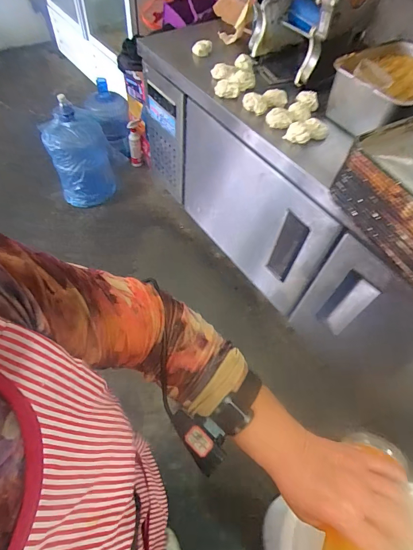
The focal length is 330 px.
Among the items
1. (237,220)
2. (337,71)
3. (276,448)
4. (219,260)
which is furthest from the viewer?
(219,260)

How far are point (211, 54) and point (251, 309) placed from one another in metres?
1.030

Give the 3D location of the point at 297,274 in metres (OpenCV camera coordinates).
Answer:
(0.319, -0.003, 1.162)

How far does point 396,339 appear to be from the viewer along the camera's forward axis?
3.935ft

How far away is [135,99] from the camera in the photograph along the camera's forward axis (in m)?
1.760

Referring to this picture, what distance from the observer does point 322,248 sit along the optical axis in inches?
39.47

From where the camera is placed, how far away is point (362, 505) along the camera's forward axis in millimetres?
306

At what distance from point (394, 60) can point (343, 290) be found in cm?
73.1

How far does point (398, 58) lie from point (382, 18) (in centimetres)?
32.9

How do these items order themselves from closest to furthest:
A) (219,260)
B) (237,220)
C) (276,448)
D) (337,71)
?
(276,448) → (337,71) → (237,220) → (219,260)

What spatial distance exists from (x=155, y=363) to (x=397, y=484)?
0.862ft

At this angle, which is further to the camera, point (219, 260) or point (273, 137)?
point (219, 260)

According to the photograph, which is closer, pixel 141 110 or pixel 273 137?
pixel 273 137

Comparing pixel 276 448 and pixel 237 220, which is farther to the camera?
pixel 237 220

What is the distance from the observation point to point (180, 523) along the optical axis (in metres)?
1.144

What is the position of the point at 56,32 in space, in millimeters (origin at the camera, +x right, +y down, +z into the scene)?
(-1008, -1628, 2227)

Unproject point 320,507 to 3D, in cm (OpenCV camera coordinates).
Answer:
(10.8, 22.0, 31.4)

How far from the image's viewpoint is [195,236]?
173.0 cm

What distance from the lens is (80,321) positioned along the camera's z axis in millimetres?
276

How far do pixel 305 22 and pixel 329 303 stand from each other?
943mm

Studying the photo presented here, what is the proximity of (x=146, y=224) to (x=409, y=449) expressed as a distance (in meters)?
1.489

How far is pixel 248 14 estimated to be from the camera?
116.5 cm

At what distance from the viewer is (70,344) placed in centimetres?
26.9
